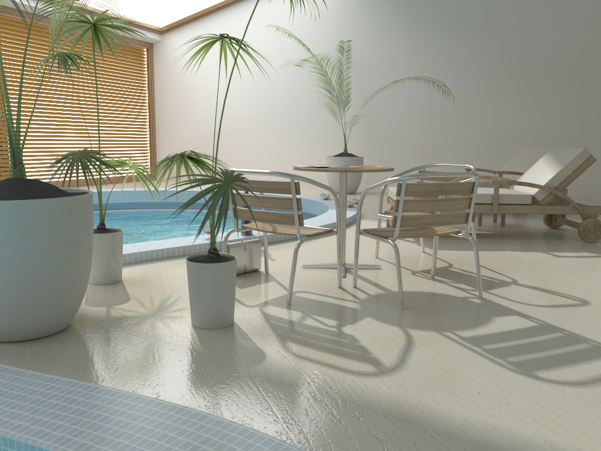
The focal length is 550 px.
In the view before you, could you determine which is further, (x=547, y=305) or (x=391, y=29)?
(x=391, y=29)

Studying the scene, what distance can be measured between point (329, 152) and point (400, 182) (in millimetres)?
1520

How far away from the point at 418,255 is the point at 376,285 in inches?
41.7

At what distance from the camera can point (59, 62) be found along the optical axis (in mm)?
3059

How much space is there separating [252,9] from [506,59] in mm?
5005

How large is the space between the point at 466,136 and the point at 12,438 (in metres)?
9.13

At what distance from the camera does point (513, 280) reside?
11.8 ft

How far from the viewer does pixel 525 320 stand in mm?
2790

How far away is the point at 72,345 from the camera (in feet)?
7.88

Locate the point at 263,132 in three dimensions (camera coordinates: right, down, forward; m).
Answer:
(-0.77, -1.91, 11.20)

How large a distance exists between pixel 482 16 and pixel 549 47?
120 centimetres

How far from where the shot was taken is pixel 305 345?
2.42m

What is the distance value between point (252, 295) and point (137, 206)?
21.4 feet

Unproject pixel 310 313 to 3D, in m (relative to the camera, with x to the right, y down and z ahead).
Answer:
(0.05, 0.46, 2.87)

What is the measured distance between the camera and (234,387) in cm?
201

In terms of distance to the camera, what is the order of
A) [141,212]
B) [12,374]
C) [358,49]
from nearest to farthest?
[12,374], [141,212], [358,49]

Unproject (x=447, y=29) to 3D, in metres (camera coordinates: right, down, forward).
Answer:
(2.54, -3.40, 9.47)

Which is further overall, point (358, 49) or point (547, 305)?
point (358, 49)

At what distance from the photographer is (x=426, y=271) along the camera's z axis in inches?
151

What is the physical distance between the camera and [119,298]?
3109 millimetres

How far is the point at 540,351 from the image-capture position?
2.37 m

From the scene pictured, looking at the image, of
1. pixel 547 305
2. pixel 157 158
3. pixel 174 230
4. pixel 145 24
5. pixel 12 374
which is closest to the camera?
pixel 12 374

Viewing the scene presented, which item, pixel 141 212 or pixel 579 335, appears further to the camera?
pixel 141 212
